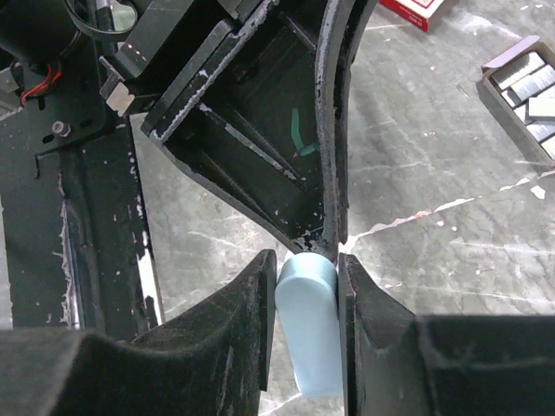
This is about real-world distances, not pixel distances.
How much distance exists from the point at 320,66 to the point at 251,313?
0.251ft

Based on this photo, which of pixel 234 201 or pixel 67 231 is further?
pixel 67 231

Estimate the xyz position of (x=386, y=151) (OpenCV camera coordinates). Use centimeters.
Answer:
(7.2, -3.7, 25.9)

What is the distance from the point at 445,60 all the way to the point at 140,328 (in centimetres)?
27.6

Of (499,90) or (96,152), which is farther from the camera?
(96,152)

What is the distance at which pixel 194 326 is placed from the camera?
84 millimetres

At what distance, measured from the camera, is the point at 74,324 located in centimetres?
30.1

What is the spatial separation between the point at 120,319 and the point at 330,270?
0.208 metres

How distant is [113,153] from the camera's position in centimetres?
32.8

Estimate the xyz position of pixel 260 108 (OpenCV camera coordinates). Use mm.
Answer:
(-6, -35, 146)

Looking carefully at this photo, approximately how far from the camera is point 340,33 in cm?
12.5

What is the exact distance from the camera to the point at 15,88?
371mm

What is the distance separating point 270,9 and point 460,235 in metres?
0.176

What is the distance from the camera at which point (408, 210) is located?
0.247m

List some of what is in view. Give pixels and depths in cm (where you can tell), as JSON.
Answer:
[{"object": "open cardboard tray", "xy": [488, 74], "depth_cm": 23.9}, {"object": "red-and-white box", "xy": [417, 2]}]

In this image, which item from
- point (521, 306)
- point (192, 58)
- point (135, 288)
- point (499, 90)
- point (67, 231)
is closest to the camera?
point (192, 58)

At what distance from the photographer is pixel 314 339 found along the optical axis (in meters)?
0.146

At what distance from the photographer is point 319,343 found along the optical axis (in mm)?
147
